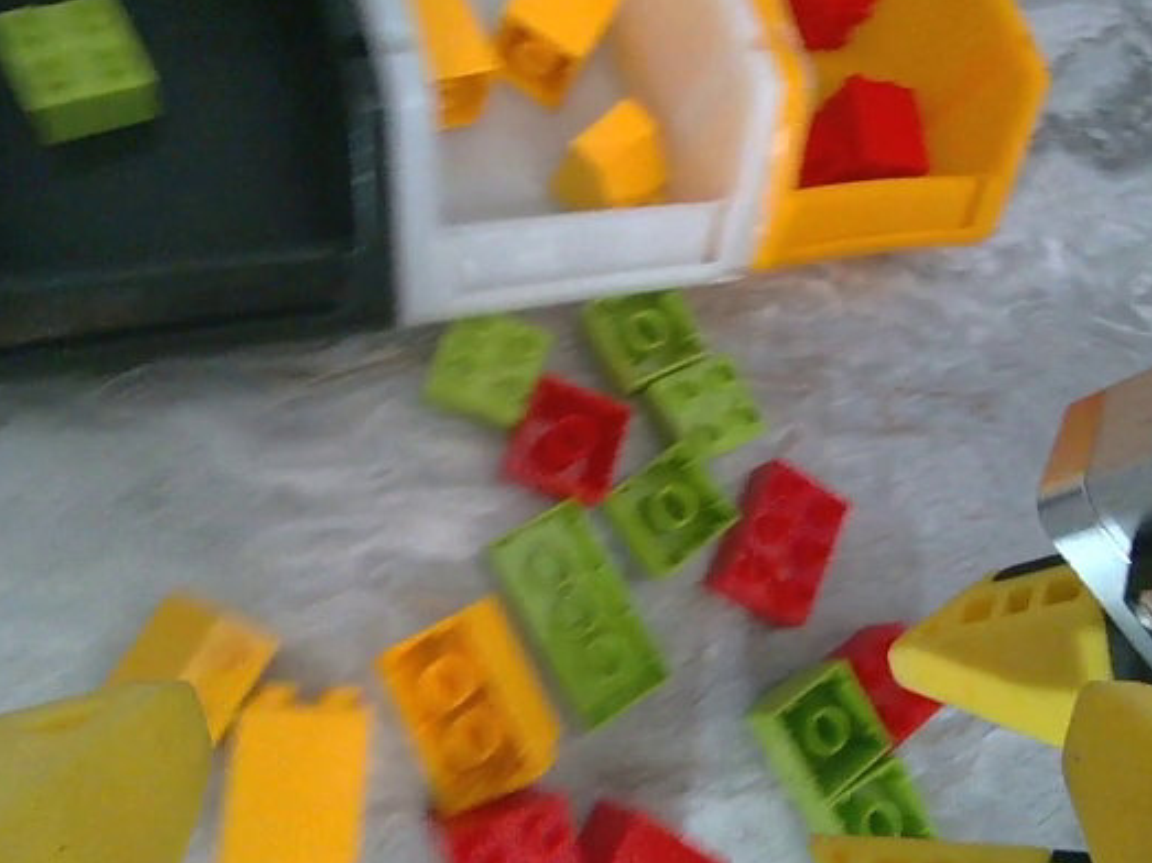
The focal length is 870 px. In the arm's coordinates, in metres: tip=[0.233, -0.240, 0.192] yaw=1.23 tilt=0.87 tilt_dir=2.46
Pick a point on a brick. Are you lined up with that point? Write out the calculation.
Brick: at (564, 443)
Going straight down, the gripper lands at: (415, 732)
Offset right in the picture ≈ 0.038 m
Offset up in the picture ≈ 0.085 m
Picture right, in the arm's axes = (cos(yaw), sin(yaw)) = (cos(1.23), sin(1.23)) = (0.334, 0.942)
Picture up, in the arm's axes = (-sin(yaw), cos(yaw)) = (-0.942, 0.334)
Move = offset right · picture right + offset up · picture up = 0.038 · (0.334, 0.942) + 0.085 · (-0.942, 0.334) = (-0.067, 0.064) m
Goal = tip + move = (0.233, -0.240) + (-0.067, 0.064) = (0.166, -0.176) m
Distance to move = √((-0.067)² + 0.064²) = 0.093 m
Lined up (within 0.02 m)? 0.093 ≥ 0.02, so no
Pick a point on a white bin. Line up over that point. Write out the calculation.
White bin: at (487, 245)
Going straight down, the gripper lands at: (415, 732)
Offset right in the picture ≈ 0.005 m
Offset up in the picture ≈ 0.133 m
Picture right, in the arm's axes = (cos(yaw), sin(yaw)) = (cos(1.23), sin(1.23)) = (0.334, 0.942)
Picture up, in the arm's axes = (-sin(yaw), cos(yaw)) = (-0.942, 0.334)
Move = offset right · picture right + offset up · picture up = 0.005 · (0.334, 0.942) + 0.133 · (-0.942, 0.334) = (-0.124, 0.049) m
Goal = tip + move = (0.233, -0.240) + (-0.124, 0.049) = (0.109, -0.191) m
Distance to move = √((-0.124)² + 0.049²) = 0.133 m
Already lined up (within 0.02 m)? 0.133 ≥ 0.02, so no
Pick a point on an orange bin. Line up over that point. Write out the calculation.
Orange bin: at (948, 36)
Going straight down, the gripper lands at: (415, 732)
Offset right in the picture ≈ 0.180 m
Offset up in the picture ≈ 0.260 m
Picture right, in the arm's axes = (cos(yaw), sin(yaw)) = (cos(1.23), sin(1.23)) = (0.334, 0.942)
Picture up, in the arm's axes = (-sin(yaw), cos(yaw)) = (-0.942, 0.334)
Move = offset right · picture right + offset up · picture up = 0.180 · (0.334, 0.942) + 0.260 · (-0.942, 0.334) = (-0.185, 0.256) m
Goal = tip + move = (0.233, -0.240) + (-0.185, 0.256) = (0.048, 0.016) m
Distance to move = √((-0.185)² + 0.256²) = 0.316 m
Already lined up (within 0.02 m)? 0.316 ≥ 0.02, so no
